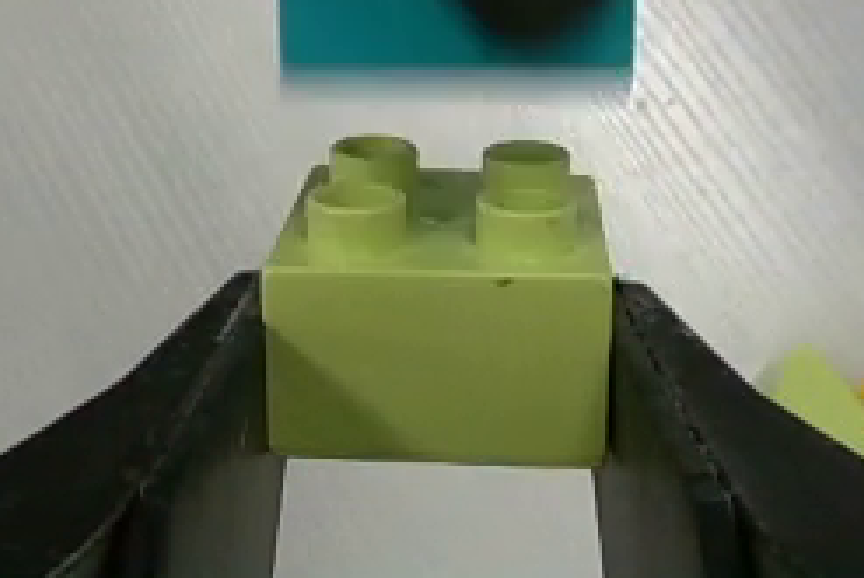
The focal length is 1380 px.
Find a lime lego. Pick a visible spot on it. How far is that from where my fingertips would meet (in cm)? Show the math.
Where the fingertips would meet: pixel (436, 306), depth ≈ 14.9 cm
Lime lego: pixel (432, 320), depth ≈ 12.5 cm
Ahead = object depth - fingertip depth = 12.5 - 14.9 = -2.4 cm
Right of the fingertips ≈ 0.0 cm
Down from the fingertips ≈ -0.2 cm
Straight-line distance = sqrt(ahead^2 + right^2 + down^2) = sqrt((-2.4)^2 + 0.0^2 + (-0.2)^2) = 2.4 cm
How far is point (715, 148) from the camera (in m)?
0.355
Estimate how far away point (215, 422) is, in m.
0.107
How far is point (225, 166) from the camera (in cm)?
35.4
